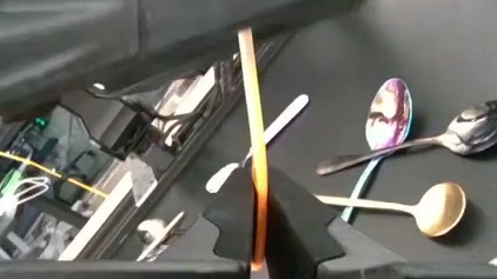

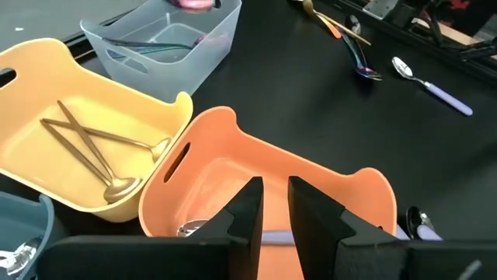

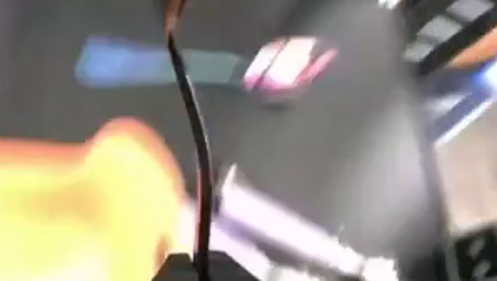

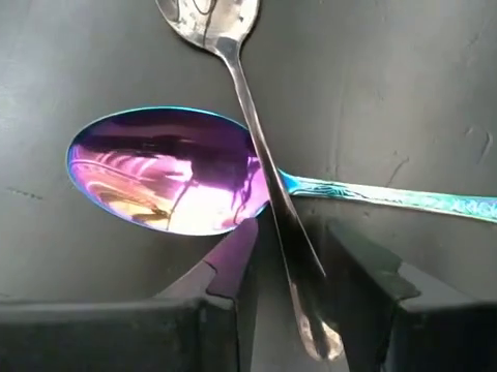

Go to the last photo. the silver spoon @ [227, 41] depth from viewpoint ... 5 in
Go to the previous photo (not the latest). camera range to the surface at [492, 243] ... 17 in
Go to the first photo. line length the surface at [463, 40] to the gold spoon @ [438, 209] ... 7 in
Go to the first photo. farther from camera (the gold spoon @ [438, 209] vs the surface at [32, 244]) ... the surface at [32, 244]
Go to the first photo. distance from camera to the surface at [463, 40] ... 14 in
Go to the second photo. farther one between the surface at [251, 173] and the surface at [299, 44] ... the surface at [299, 44]
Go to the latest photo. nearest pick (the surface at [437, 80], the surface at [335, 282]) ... the surface at [335, 282]
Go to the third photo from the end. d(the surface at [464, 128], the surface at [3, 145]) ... 26 in
